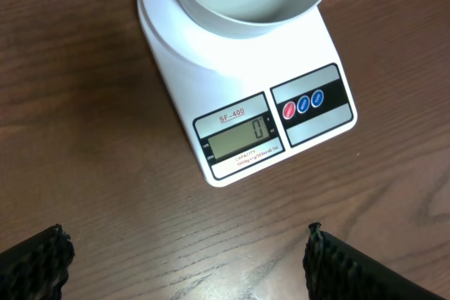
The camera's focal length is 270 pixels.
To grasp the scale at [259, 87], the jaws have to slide right.
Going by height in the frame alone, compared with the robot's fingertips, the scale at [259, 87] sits higher.
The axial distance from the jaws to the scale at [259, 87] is 15.9 cm.
